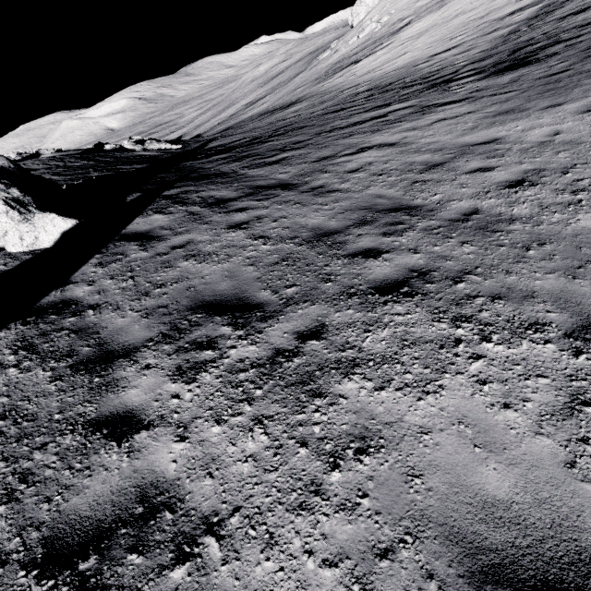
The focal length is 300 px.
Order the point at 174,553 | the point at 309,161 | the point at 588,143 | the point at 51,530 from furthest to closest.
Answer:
the point at 309,161
the point at 588,143
the point at 51,530
the point at 174,553

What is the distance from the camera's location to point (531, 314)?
3.35 meters

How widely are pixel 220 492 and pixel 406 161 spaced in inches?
348

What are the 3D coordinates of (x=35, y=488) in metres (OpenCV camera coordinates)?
(-2.40, 1.78, 2.72)

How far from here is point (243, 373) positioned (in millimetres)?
3416

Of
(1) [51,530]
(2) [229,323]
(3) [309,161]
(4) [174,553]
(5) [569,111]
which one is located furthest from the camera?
(3) [309,161]

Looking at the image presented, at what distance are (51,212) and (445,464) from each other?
966cm

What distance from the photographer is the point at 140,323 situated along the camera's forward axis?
4.44 m

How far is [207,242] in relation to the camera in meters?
6.38

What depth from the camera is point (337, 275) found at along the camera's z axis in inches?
182

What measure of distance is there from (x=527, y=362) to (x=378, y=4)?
56442 mm

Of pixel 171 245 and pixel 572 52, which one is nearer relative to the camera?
pixel 171 245

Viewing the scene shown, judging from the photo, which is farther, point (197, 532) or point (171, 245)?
point (171, 245)

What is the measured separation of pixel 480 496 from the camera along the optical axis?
222 cm

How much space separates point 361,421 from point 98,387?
123 inches

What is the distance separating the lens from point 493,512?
2.13m

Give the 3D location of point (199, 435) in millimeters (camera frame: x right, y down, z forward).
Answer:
(-963, 1396, 2949)

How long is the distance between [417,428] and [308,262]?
3126mm

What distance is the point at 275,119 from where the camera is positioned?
25.0 meters

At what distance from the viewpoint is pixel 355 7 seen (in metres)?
43.9

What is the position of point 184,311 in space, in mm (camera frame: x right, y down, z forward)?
(-1697, 247, 4508)

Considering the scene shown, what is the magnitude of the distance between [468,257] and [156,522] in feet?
16.1

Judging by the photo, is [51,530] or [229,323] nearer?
[51,530]
